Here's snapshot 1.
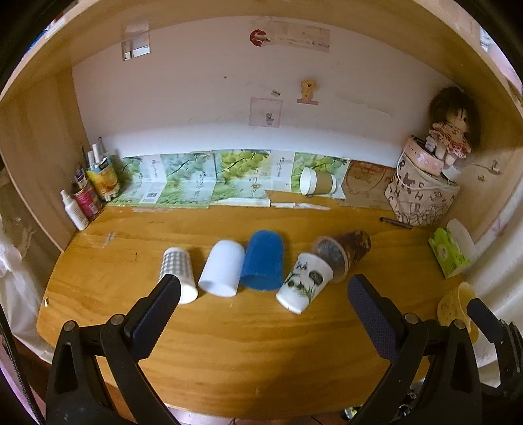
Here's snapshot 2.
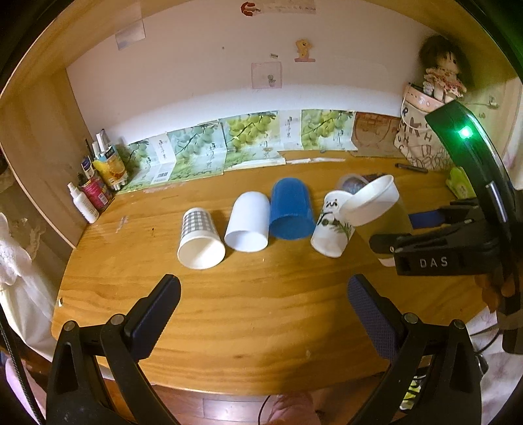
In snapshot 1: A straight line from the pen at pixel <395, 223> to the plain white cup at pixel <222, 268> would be forty-seven centimetres long.
